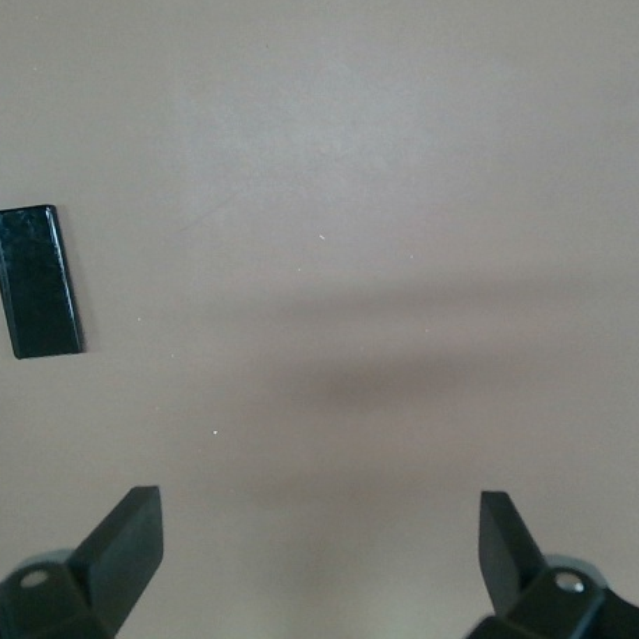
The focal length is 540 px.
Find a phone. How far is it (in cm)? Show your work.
Position in the image: (25, 235)
Edge pixels: (18, 209), (49, 355)
Size in pixels = √((49 - 18)² + (355 - 209)²) = 149 px
Real size ≈ 15.6 cm
Distance from the camera = focal length · real size / size in pixels = 540 · 15.6 / 149 = 56.5 cm
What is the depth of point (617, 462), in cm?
60.4
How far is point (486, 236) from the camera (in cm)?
56.0
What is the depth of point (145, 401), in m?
0.59
